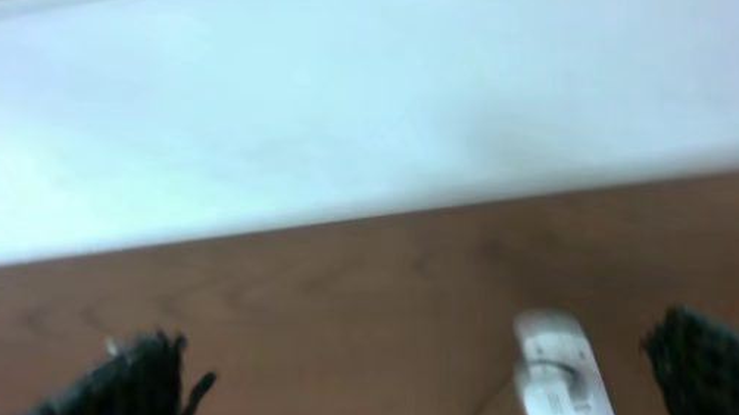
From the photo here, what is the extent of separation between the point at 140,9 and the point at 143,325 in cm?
38.6

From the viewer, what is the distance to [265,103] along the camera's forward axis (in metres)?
0.538

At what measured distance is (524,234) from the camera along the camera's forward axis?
0.611m

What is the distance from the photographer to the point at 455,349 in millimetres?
530

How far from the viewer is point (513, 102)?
1.741 ft

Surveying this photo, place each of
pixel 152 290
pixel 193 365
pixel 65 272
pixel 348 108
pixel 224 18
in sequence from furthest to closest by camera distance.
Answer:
pixel 65 272 → pixel 152 290 → pixel 193 365 → pixel 348 108 → pixel 224 18

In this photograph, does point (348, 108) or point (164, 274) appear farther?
point (164, 274)

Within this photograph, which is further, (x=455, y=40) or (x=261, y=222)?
(x=261, y=222)

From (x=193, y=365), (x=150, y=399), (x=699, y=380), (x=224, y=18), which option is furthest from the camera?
(x=193, y=365)

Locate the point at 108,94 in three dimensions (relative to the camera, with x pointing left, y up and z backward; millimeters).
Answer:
(284, 124, -532)

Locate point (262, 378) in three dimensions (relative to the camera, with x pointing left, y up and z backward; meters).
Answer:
(0.118, -0.192, -0.552)

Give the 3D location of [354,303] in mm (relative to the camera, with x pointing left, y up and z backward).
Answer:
(17, -117, -594)

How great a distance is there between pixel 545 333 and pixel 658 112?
294mm

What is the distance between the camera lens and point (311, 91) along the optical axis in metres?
0.525

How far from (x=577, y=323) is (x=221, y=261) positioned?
465 millimetres

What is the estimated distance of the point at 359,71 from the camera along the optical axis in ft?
1.657

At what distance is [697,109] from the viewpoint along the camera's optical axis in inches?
20.96

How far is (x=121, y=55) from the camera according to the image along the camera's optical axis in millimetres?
496

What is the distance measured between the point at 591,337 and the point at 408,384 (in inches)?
8.02

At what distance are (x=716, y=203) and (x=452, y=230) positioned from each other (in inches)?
13.49

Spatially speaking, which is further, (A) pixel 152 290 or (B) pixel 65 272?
(B) pixel 65 272

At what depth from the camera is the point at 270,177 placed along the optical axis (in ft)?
2.041

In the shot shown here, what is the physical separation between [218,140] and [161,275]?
9.01 inches
